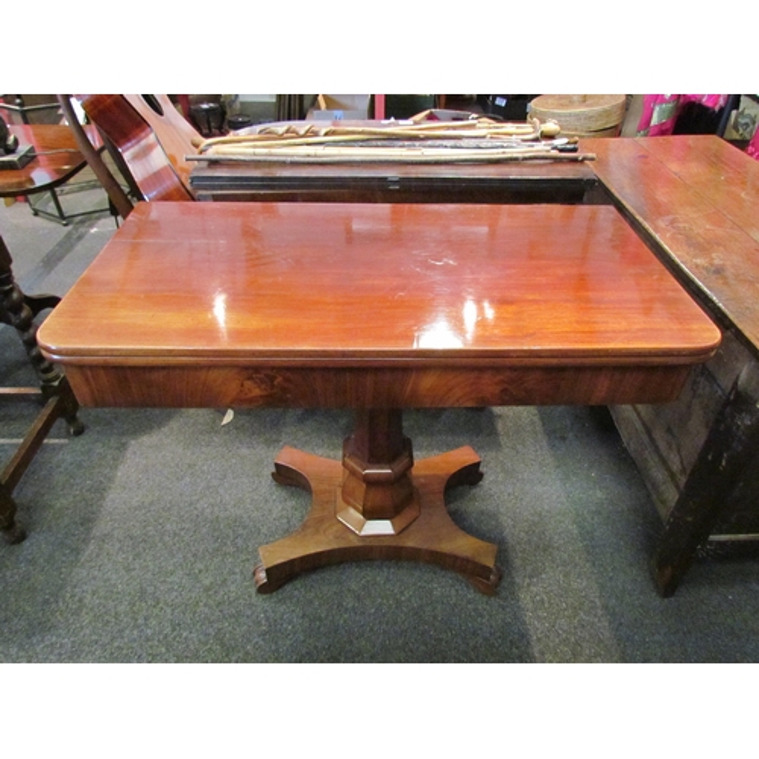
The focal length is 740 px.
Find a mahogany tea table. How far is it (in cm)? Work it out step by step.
Location: (375, 343)
Edges: (38, 339), (717, 343)
Span in pixels = √((717 − 38)² + (343 − 339)²) = 679 px
True span ≈ 92.1 cm
Depth = focal length × true span ÷ span in pixels = 740 × 92.1 ÷ 679 = 100.4 cm
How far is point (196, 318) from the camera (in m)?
0.968
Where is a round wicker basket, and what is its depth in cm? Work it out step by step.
Location: (582, 113)
Edges: (530, 108), (623, 117)
Span in pixels = √((623 − 530)² + (117 − 108)²) = 93 px
True span ≈ 27.3 cm
Depth = focal length × true span ÷ span in pixels = 740 × 27.3 ÷ 93 = 217.2 cm
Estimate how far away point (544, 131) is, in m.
1.566
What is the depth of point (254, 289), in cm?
101.7
